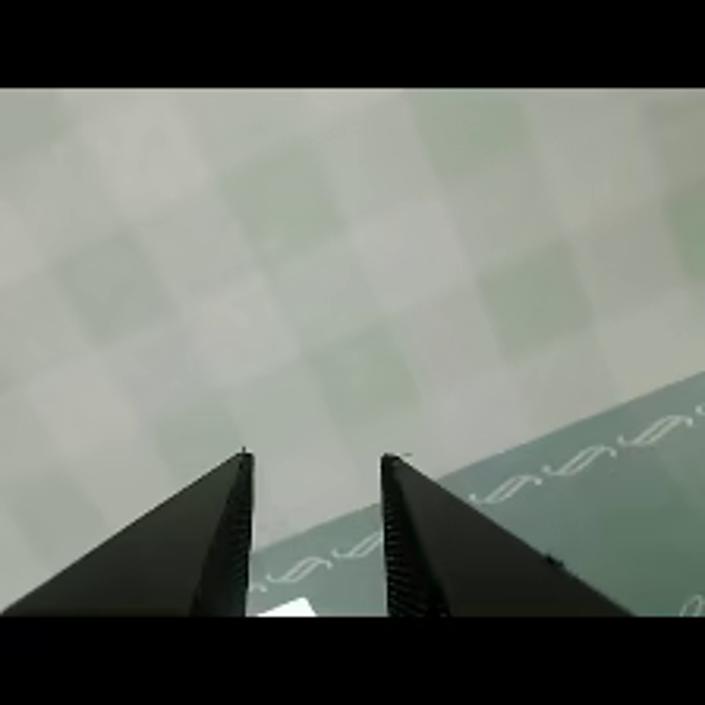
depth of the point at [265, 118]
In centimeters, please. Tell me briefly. The camera is separated from the point at [265, 118] by 29.3 centimeters.
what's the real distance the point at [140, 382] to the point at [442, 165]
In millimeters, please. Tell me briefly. The straight-line distance between the point at [140, 382] and the point at [442, 165] is 159 millimeters.
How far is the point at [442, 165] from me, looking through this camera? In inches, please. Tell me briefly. From the lens, the point at [442, 165] is about 11.8 inches away.
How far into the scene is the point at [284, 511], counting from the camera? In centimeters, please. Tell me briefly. In camera coordinates, the point at [284, 511] has a depth of 35.8 centimeters.
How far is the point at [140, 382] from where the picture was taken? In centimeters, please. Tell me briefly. Measured from the camera, the point at [140, 382] is 33.5 centimeters away.
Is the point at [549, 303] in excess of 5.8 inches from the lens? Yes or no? Yes.
